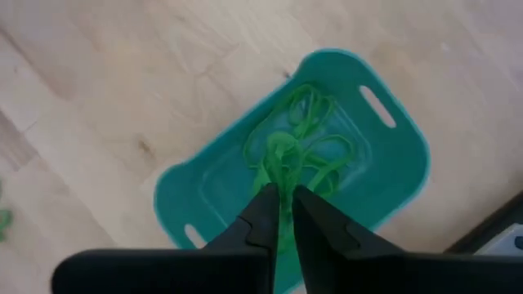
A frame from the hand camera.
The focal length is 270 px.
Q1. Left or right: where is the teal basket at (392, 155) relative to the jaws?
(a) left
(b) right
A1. b

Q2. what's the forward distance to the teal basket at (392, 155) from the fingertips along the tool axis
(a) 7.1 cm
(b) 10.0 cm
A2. a

